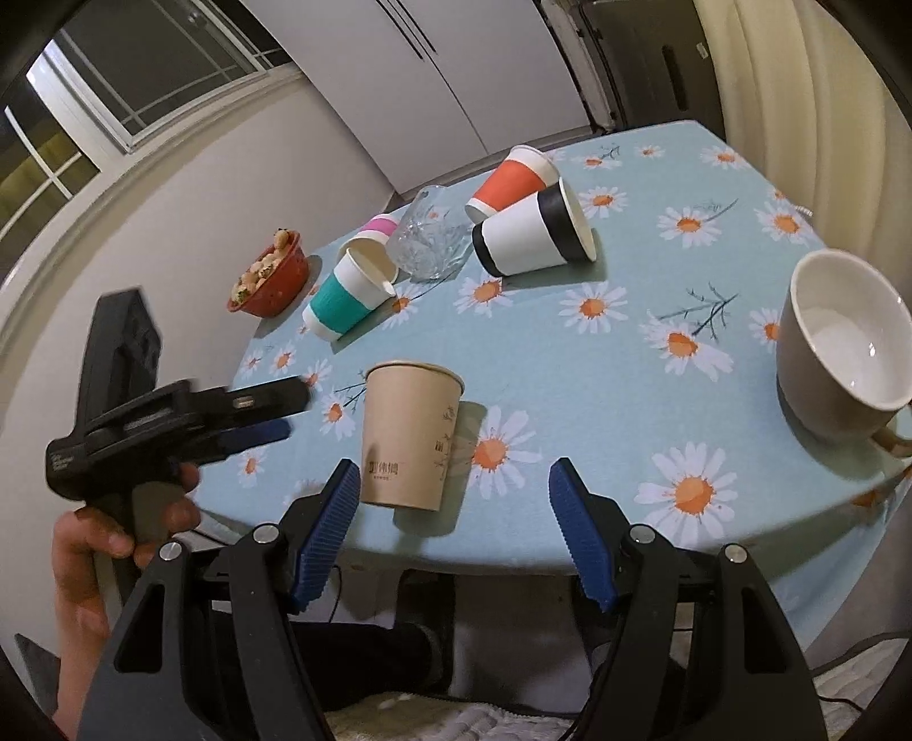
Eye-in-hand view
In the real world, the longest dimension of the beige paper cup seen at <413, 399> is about 9 cm.
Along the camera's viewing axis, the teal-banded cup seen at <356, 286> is 34 cm out.
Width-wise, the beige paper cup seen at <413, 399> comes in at 5 cm.
